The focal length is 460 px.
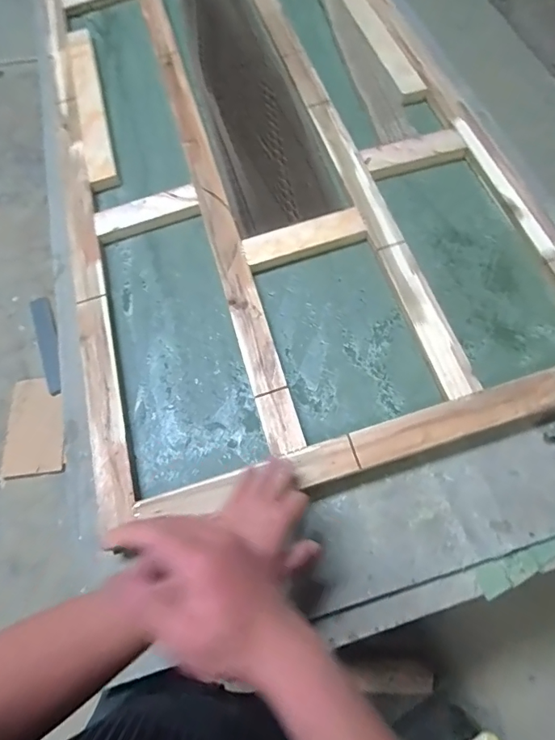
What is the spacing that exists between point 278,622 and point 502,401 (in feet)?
1.53

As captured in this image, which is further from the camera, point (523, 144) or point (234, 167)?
point (523, 144)

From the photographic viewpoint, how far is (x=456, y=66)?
2280 mm

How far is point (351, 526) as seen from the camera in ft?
2.15

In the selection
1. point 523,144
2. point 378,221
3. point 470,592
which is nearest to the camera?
point 470,592

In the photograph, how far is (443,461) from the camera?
2.205ft

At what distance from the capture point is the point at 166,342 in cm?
77.3

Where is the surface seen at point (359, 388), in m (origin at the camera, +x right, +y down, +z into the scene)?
(0.128, 0.027, 0.706)

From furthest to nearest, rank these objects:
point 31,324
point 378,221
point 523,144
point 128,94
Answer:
point 523,144, point 31,324, point 128,94, point 378,221

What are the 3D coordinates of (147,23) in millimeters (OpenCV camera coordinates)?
(-322, -865, 1101)

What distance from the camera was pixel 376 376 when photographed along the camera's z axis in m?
0.71

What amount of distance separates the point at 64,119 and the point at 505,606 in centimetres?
161.6

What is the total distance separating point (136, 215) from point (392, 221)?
47.4cm

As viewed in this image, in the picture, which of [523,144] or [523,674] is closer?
[523,674]

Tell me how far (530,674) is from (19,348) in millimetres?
1903

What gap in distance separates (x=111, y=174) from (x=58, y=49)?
1.636ft

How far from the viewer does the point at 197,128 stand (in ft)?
3.06

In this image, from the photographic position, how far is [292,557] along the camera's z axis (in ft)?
1.68

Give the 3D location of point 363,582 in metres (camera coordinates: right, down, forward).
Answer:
(0.117, 0.281, 0.627)

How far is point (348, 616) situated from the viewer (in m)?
0.64

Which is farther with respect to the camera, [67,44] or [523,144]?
[523,144]

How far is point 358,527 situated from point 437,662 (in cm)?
86.0

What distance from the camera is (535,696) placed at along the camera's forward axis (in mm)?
1173
